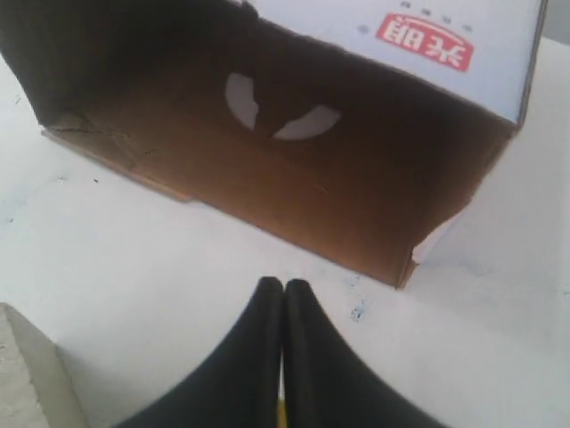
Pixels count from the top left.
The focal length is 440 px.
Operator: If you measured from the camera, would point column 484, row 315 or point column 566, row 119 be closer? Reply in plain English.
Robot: Point column 484, row 315 is the nearer one.
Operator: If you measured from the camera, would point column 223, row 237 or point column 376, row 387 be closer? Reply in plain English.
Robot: Point column 376, row 387 is the nearer one.
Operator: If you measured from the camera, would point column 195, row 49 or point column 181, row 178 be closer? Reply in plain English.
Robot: Point column 181, row 178 is the nearer one.
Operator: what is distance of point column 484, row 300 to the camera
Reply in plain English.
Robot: I'd estimate 9.5 inches.
